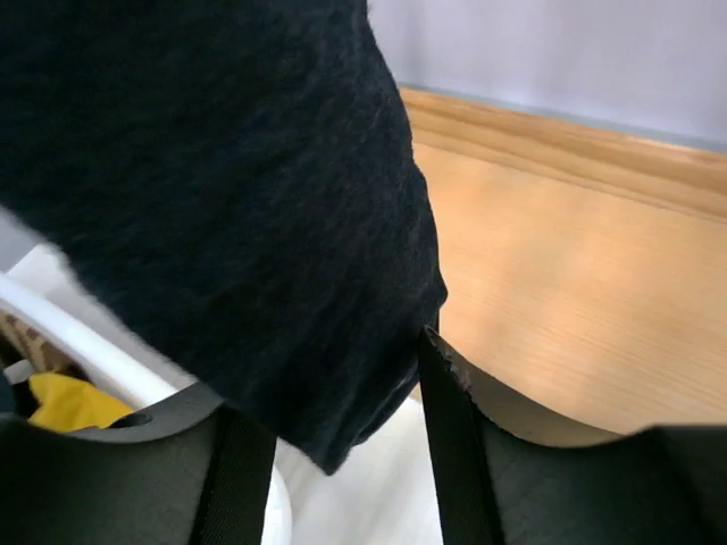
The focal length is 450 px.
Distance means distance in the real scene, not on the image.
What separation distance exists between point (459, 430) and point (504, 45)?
435 mm

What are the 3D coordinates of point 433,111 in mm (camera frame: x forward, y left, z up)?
(388, -61, 144)

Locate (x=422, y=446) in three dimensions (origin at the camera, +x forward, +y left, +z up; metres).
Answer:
(0.278, -0.037, -0.107)

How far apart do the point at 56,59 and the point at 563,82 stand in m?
0.465

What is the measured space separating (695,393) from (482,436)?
266mm

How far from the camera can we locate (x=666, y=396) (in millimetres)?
265

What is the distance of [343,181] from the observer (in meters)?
0.092

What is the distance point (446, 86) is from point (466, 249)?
0.785 ft

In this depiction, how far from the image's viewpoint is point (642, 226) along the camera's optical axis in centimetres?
33.2

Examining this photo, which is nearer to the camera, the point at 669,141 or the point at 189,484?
the point at 189,484

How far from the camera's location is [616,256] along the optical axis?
1.058 feet

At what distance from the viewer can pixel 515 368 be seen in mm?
291

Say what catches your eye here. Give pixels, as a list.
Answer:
- navy sock (226, 170)

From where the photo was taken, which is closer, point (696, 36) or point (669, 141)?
point (696, 36)

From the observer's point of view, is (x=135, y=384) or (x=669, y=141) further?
(x=669, y=141)

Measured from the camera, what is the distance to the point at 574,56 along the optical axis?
397 mm

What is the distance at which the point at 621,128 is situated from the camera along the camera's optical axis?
419 millimetres

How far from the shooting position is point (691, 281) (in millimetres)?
302
